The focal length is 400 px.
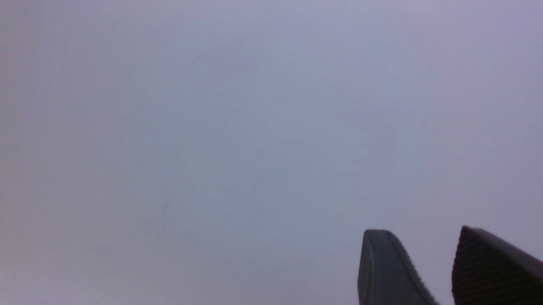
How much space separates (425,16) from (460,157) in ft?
0.721

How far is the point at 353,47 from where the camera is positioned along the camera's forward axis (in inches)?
22.21

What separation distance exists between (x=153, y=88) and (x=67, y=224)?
0.209 metres

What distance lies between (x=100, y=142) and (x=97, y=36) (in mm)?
131

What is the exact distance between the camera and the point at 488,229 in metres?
0.667

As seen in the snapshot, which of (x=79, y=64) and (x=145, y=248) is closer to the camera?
(x=79, y=64)

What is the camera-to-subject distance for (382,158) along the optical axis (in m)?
0.603

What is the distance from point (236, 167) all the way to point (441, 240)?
1.167 ft

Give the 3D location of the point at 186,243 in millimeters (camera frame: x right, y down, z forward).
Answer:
(-118, 126, 559)

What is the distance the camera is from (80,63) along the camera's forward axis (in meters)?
0.498

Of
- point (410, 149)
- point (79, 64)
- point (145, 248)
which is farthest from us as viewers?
point (410, 149)

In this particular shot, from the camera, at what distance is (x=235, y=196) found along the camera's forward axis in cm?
56.4

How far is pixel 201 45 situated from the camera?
523 millimetres

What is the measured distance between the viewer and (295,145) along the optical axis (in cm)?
57.1

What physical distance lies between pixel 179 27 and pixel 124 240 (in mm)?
289

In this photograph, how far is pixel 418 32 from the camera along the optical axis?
22.81 inches

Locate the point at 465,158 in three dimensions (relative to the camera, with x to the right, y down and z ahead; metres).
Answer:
(0.301, 0.009, 0.633)

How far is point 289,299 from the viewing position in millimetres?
604

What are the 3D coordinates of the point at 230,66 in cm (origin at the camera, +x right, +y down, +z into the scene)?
(-5.3, -11.4, 53.4)

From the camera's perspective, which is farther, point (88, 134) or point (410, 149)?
point (410, 149)

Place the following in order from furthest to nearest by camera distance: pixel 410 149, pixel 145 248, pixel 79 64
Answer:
pixel 410 149 → pixel 145 248 → pixel 79 64

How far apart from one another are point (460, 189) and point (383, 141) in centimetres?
15.8

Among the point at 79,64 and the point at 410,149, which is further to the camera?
the point at 410,149
